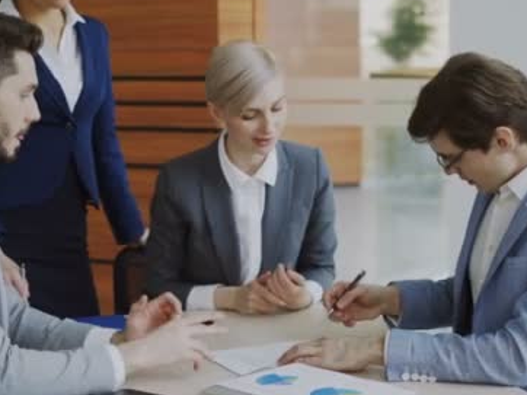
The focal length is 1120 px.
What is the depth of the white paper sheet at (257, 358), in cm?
244.5
